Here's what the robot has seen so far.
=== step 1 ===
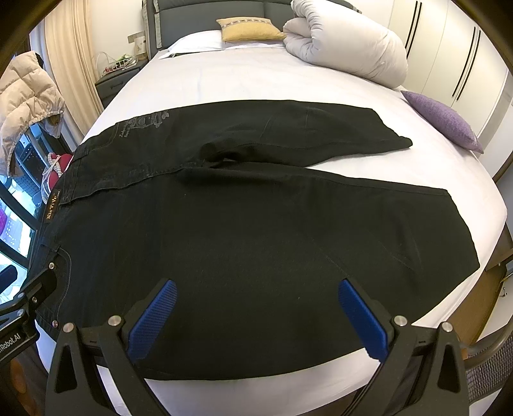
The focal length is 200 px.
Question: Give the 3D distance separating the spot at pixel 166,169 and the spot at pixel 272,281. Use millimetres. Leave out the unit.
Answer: 199

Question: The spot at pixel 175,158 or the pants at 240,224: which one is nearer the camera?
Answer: pants at 240,224

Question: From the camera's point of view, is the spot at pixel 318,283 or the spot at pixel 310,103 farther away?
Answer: spot at pixel 310,103

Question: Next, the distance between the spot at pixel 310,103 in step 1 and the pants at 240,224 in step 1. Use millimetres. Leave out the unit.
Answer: 382

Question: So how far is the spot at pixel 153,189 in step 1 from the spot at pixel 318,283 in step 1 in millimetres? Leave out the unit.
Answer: 223

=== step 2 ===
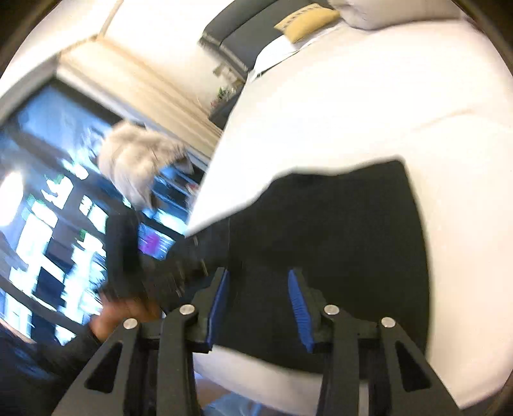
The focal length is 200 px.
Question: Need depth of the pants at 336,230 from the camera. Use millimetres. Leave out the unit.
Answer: 195

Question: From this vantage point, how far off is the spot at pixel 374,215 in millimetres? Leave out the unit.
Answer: 170

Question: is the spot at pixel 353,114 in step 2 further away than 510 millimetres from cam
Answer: No.

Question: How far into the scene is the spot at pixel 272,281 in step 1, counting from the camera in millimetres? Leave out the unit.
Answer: 176

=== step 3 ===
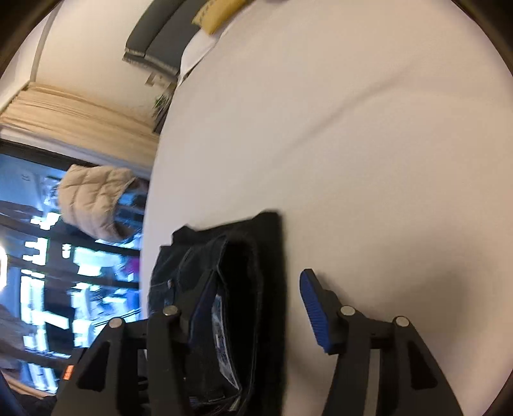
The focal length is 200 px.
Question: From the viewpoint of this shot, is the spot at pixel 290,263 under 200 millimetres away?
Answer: Yes.

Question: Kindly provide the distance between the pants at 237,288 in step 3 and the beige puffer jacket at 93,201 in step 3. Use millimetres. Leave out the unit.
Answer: 1335

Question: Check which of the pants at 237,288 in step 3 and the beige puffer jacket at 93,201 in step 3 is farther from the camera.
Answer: beige puffer jacket

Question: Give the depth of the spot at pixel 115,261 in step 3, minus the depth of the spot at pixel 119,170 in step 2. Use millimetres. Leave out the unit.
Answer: 1297

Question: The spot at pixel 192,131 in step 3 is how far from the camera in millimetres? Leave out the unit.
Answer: 428

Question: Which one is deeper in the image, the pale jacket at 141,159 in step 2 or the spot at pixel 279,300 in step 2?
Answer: pale jacket at 141,159 in step 2

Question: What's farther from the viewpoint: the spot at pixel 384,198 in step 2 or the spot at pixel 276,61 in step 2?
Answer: spot at pixel 276,61 in step 2

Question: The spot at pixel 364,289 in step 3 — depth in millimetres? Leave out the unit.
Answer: 96

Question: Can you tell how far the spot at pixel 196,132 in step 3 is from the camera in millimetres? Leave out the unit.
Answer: 401

